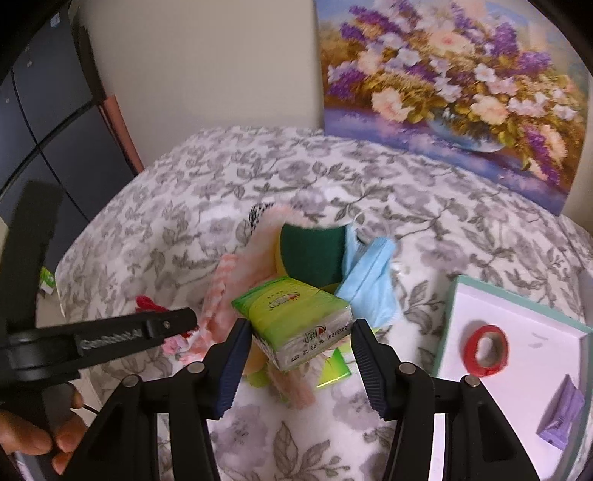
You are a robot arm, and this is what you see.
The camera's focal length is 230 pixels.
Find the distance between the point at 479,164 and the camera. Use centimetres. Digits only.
34.2

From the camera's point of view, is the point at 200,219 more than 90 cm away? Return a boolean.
False

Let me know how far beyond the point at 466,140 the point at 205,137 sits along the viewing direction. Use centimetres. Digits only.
32.0

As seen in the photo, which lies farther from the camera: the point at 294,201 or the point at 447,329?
point at 294,201

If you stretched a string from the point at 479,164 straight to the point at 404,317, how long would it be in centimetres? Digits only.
37.2

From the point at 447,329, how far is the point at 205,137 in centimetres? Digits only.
76.7

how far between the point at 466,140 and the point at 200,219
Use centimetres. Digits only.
51.6

